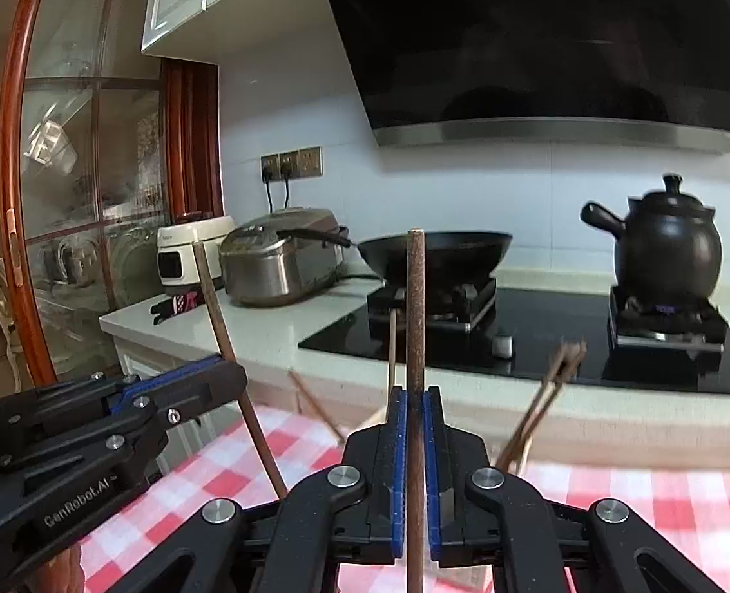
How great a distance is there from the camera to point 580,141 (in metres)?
0.81

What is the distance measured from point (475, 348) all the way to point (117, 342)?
40.58 inches

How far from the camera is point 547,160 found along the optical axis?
0.87 m

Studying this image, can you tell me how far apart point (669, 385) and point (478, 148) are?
747mm

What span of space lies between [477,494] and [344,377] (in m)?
0.51

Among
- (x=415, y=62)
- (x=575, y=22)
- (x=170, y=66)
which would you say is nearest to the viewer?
(x=575, y=22)

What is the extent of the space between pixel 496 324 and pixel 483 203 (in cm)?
41.3

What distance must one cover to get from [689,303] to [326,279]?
33.15 inches

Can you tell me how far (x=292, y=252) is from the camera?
92.8cm

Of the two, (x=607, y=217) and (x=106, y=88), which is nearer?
(x=607, y=217)

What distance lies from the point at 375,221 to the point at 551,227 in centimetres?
49.7

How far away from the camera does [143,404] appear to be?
0.407ft

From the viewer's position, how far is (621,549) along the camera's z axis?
1.91 inches

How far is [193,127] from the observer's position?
4.472 feet

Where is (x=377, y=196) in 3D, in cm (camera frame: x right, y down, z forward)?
(3.4, -28.9, 112.8)

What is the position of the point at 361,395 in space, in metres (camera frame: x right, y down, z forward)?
(-0.007, 0.141, 0.555)

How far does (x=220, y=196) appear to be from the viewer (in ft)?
4.74

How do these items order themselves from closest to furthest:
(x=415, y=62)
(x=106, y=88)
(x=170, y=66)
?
(x=415, y=62) < (x=106, y=88) < (x=170, y=66)

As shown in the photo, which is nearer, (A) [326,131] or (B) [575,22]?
(B) [575,22]

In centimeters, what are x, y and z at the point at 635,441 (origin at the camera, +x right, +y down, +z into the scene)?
(31.9, 17.6, 37.2)

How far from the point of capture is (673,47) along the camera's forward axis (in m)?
0.48

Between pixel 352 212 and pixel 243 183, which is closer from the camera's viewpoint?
pixel 352 212

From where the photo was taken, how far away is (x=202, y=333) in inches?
32.37
